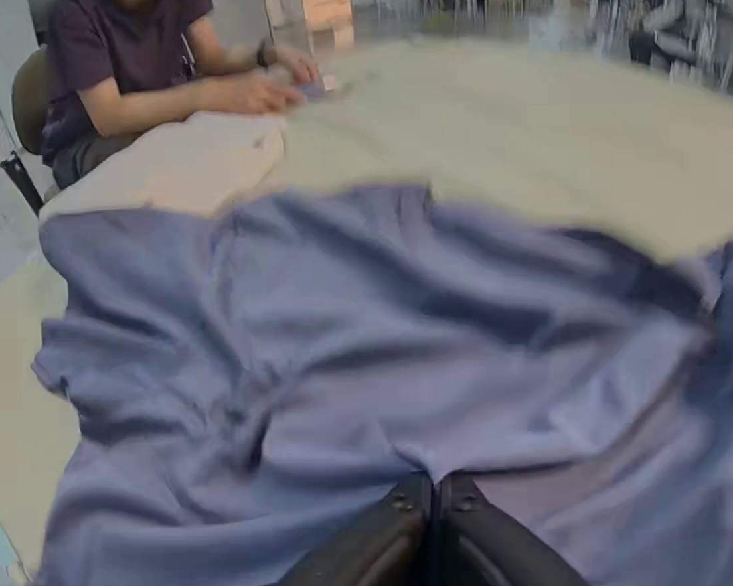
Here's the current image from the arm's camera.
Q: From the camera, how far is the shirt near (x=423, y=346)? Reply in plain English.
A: Estimated at 7.1 in.
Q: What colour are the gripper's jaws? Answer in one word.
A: Black
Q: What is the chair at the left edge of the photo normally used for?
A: It is used for sitting on.
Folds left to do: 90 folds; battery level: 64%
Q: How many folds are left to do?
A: 90 folds
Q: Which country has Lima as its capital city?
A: Peru
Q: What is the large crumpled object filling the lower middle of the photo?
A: It is a bluish-purple piece of clothing that looks like a shirt.
